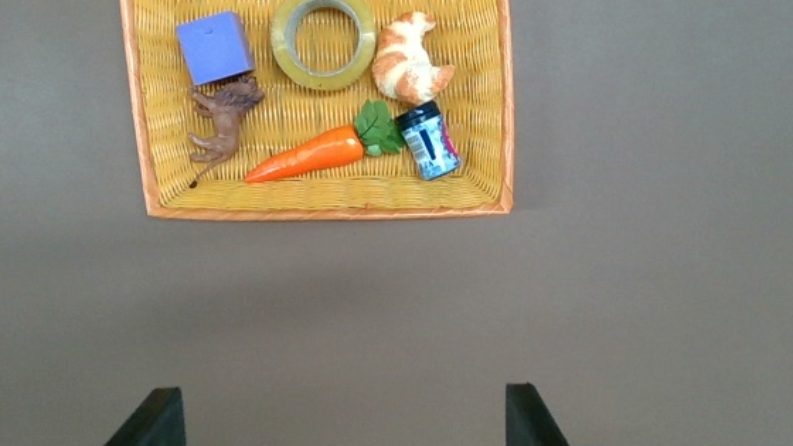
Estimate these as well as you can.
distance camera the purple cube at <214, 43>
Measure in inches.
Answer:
Depth: 22.1 in.
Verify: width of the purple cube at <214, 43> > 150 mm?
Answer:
no
